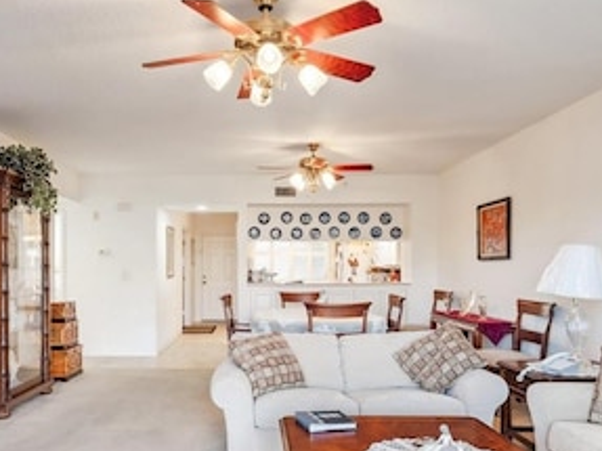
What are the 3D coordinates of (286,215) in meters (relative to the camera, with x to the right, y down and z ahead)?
(-0.24, -0.11, 7.43)

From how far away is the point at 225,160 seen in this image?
635 cm

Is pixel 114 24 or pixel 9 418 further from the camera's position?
pixel 9 418

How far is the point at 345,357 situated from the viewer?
12.0 feet

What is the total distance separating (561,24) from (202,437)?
10.9ft

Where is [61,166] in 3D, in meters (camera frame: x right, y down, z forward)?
(-2.88, -0.69, 6.43)

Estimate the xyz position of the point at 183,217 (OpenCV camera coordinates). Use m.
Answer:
(-2.21, -0.13, 10.04)

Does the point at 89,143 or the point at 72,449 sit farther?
the point at 89,143

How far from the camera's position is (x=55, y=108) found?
4.30 m

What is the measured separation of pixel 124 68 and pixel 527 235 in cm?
370

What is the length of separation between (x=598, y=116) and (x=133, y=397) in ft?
14.3

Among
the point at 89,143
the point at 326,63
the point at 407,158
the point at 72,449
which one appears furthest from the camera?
the point at 407,158

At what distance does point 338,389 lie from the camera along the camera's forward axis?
3505mm

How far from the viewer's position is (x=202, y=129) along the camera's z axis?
197 inches

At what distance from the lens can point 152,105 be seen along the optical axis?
168 inches

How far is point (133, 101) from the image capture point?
4160 millimetres

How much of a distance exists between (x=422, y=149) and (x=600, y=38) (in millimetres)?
2832

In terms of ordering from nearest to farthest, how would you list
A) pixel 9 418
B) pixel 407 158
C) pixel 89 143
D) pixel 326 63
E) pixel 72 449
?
1. pixel 326 63
2. pixel 72 449
3. pixel 9 418
4. pixel 89 143
5. pixel 407 158

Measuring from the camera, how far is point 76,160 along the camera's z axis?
20.4 feet

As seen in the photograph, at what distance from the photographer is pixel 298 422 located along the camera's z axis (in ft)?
8.42

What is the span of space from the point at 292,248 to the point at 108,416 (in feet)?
16.3

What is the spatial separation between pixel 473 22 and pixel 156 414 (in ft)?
11.6

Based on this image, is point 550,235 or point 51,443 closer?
point 51,443
